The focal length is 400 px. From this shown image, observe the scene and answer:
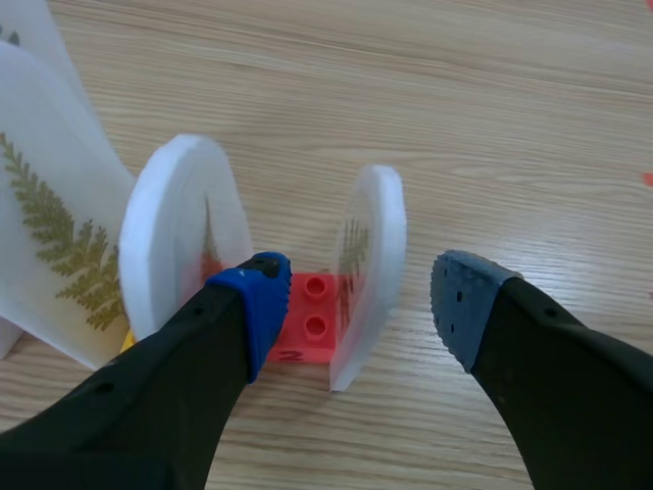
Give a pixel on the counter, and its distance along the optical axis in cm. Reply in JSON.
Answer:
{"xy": [459, 102], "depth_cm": 25.4}

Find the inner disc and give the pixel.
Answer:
(179, 235)

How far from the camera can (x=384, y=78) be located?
0.257 meters

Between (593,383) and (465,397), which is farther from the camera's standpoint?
(465,397)

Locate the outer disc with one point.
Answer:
[369,256]

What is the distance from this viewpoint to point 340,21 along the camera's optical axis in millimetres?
280

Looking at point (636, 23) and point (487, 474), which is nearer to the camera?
point (487, 474)

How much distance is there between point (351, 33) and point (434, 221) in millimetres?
157

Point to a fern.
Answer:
(51, 226)

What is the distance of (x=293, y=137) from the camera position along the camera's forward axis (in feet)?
0.727

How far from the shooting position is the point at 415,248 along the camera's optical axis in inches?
7.72

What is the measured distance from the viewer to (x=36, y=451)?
0.056 m

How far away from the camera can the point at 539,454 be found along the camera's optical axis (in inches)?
3.57

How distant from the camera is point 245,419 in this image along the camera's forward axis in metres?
0.149

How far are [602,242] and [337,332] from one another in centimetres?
16.4

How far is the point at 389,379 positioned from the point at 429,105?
17.1 cm

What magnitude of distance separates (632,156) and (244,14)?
0.885ft

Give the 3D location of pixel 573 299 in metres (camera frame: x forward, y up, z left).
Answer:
(0.194, -0.023, -0.119)

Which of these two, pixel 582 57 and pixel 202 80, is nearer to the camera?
pixel 202 80

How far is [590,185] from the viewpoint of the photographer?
233mm

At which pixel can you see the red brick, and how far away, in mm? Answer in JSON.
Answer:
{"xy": [311, 327], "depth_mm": 145}

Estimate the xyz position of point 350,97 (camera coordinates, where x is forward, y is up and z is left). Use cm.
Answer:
(24.3, 9.5, -1.2)
